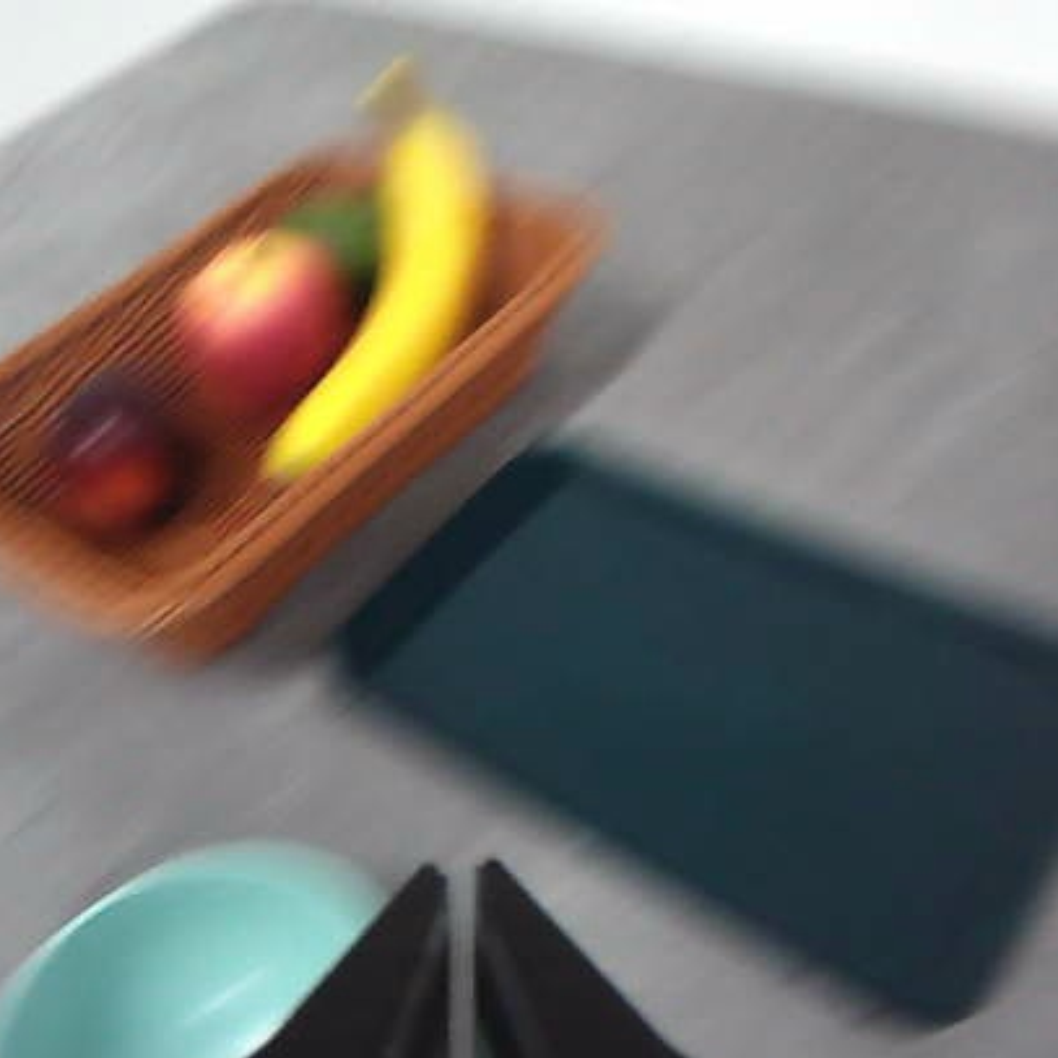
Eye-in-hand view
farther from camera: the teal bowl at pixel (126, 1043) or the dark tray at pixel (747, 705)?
The dark tray.

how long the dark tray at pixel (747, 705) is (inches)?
10.4in.

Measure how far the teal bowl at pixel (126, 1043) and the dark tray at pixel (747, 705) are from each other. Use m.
0.238m.

